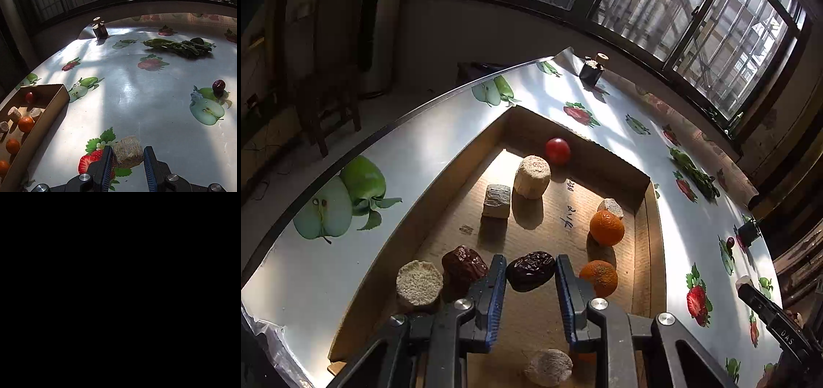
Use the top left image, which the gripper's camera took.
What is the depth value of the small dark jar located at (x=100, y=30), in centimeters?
59.9 cm.
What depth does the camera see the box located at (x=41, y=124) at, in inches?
8.9 in.
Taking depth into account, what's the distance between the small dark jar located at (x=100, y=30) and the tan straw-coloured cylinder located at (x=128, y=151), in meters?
0.607 m.
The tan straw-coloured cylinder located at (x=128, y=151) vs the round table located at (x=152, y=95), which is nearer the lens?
The tan straw-coloured cylinder.
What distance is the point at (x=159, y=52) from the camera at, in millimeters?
374 mm.
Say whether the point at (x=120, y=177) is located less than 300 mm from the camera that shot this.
Yep.
